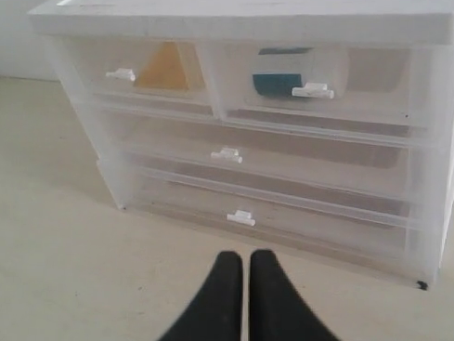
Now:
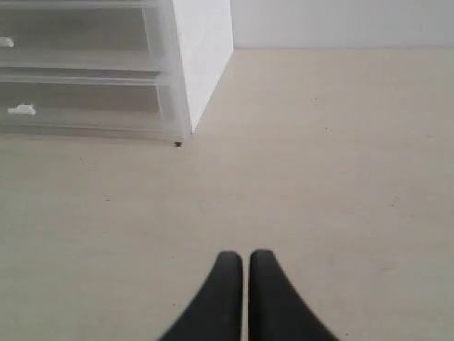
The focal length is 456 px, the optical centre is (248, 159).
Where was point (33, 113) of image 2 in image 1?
[253, 224]
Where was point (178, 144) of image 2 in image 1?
[423, 286]
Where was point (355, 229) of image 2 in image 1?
out of view
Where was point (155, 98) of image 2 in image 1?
[402, 234]
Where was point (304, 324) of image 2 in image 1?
on the gripper
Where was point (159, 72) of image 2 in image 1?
[413, 209]
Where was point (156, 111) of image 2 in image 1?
[399, 241]
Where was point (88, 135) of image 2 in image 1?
[308, 250]
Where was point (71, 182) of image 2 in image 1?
hidden
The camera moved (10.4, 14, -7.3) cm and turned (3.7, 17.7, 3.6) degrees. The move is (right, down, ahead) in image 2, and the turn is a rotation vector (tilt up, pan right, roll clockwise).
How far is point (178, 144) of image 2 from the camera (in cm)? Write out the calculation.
Same point in image 1: (423, 286)
Lens distortion: small
Corrected for the turn = (423, 286) rotated by (-3.7, -17.7, -3.6) degrees = (284, 302)
Shift in y = 302 - 144 = 158 px
Pixels from centre = 302 - 159 = 143 px
Depth = (focal length * move down - pixels from centre * move ahead) / shift = (456 * 14 - 143 * (-7.3)) / 158 = (6384 - (-1043.9)) / 158 = 7427.9 / 158 = 47.0 cm
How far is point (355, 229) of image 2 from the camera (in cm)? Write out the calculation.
Same point in image 1: out of view, so can't triangulate
Depth by eye: about 36.1 cm
